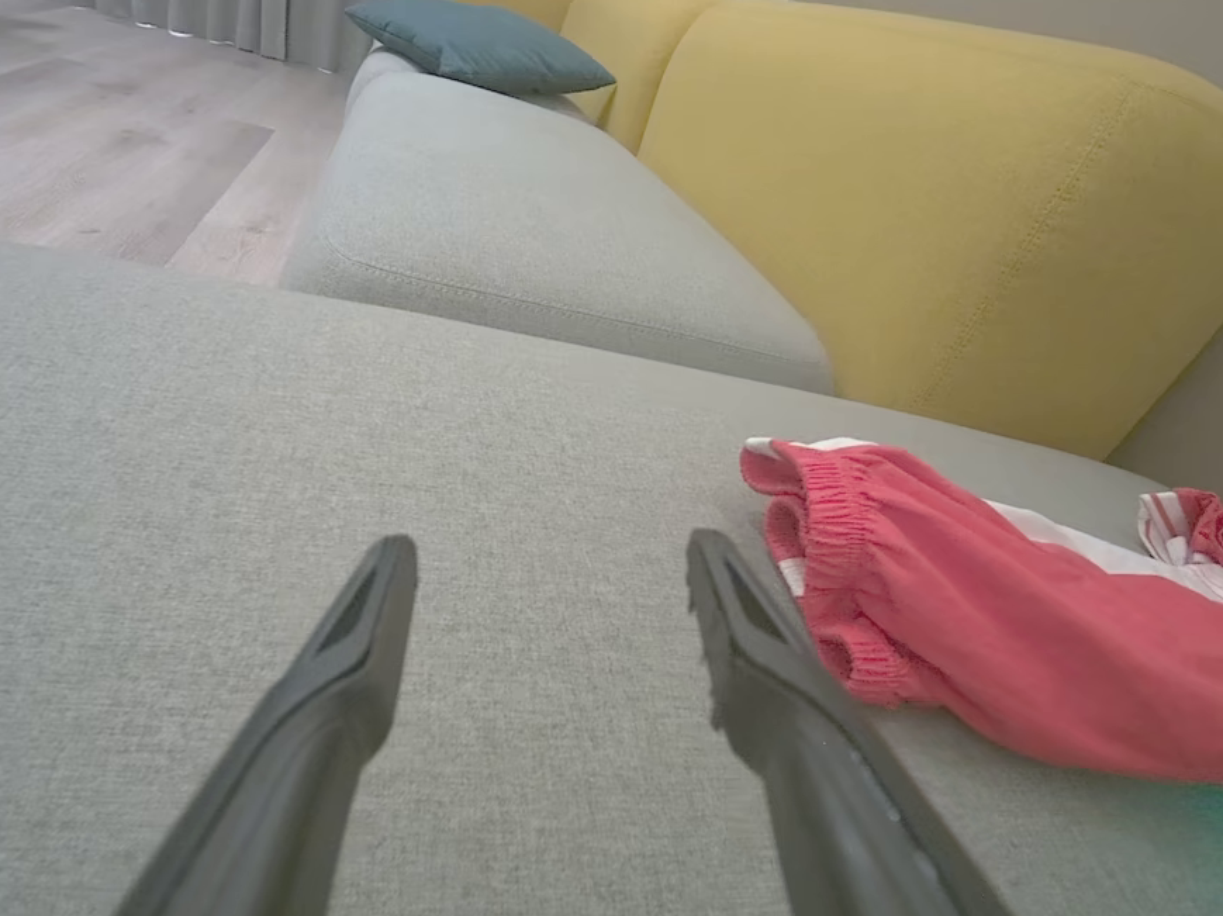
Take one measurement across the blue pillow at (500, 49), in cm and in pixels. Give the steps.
Real span ≈ 65.5 cm
Edge pixels: (350, 7), (614, 82)
Span in pixels = √((614 - 350)² + (82 - 7)²) = 274 px
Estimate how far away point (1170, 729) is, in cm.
22.7
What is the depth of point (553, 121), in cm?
130.5
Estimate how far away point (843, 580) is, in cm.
24.8
